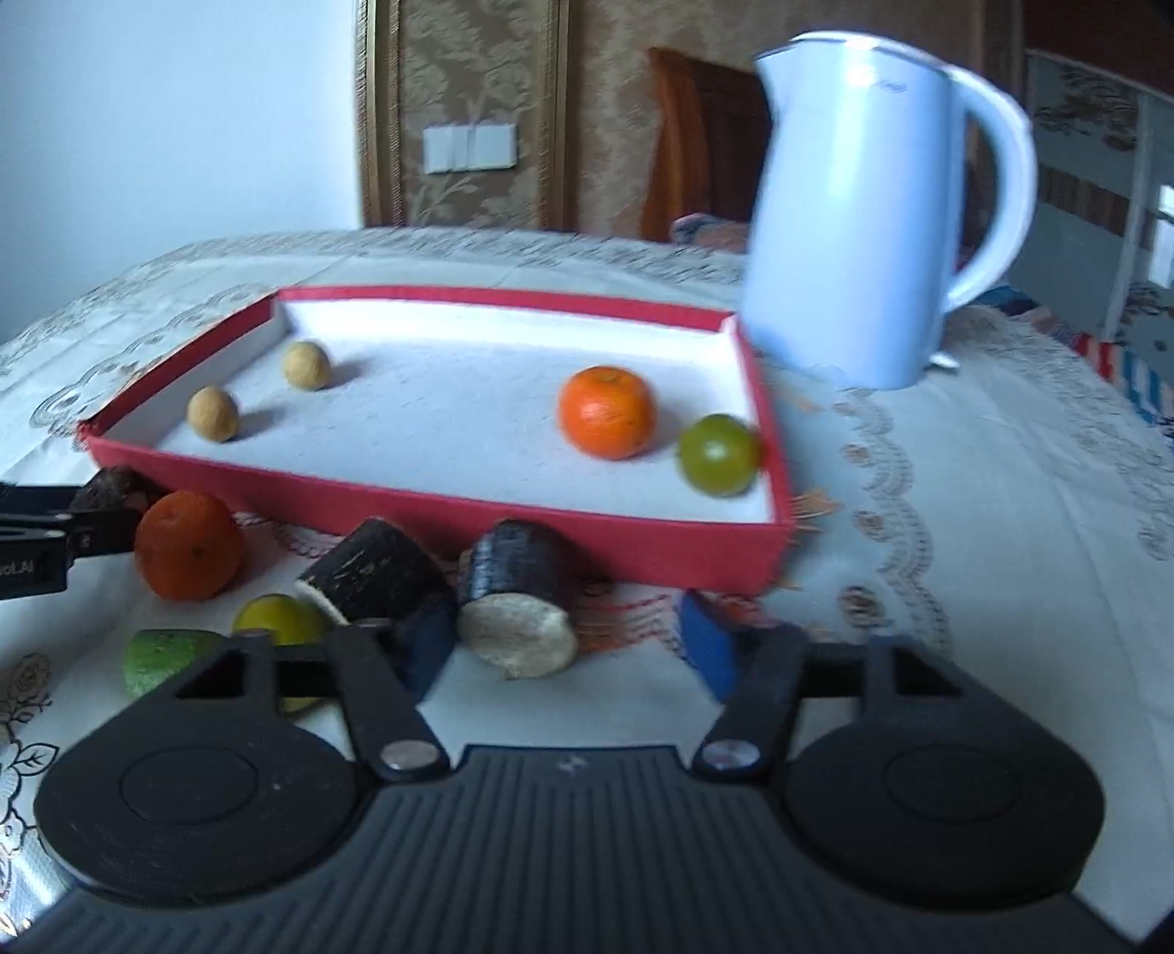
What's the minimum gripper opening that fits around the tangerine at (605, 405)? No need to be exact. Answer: 42 mm
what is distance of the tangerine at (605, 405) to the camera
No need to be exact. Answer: 222 mm
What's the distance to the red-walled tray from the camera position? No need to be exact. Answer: 254 mm
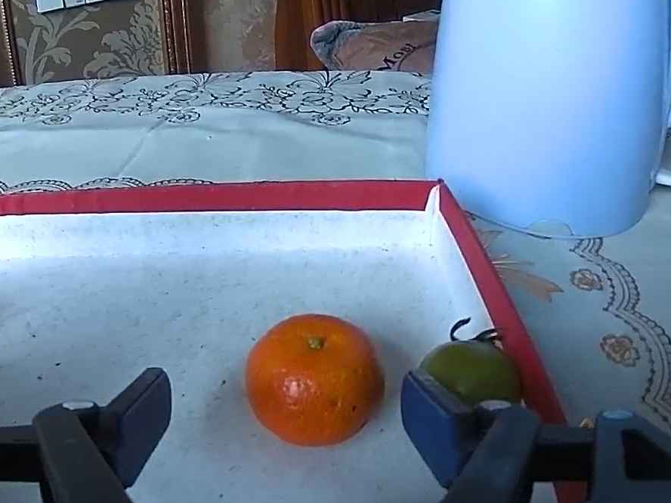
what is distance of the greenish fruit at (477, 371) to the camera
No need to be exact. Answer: 146 mm
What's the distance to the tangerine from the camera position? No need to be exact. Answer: 160 mm
